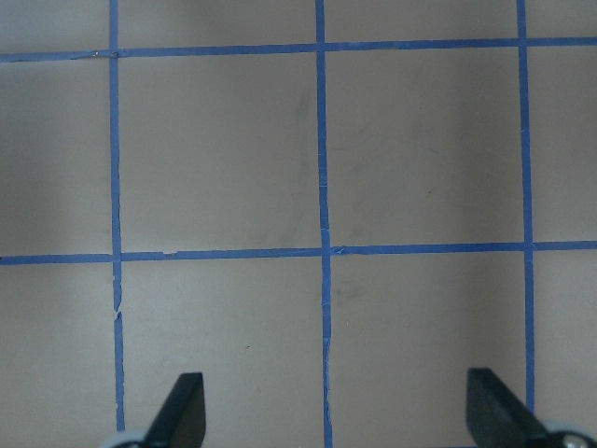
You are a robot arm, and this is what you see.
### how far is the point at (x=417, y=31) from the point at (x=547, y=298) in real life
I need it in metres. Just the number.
0.347

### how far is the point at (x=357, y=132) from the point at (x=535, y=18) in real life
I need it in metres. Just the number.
0.247

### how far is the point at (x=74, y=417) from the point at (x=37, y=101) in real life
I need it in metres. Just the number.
0.374

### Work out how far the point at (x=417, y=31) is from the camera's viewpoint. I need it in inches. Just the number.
19.8

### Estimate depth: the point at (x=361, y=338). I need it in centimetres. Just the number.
50.7

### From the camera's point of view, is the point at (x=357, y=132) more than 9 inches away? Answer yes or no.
Yes

